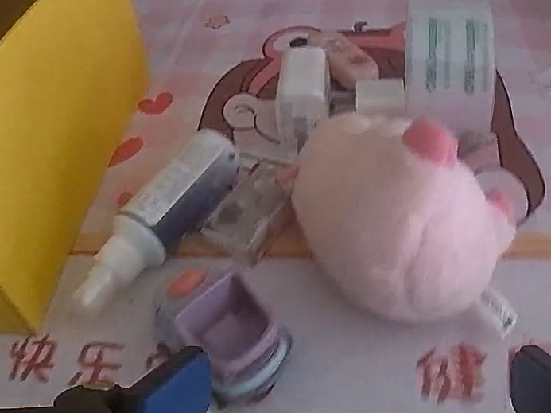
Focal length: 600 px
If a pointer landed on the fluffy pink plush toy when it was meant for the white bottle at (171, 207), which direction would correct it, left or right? left
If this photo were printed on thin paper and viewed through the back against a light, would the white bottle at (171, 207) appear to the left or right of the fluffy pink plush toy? right
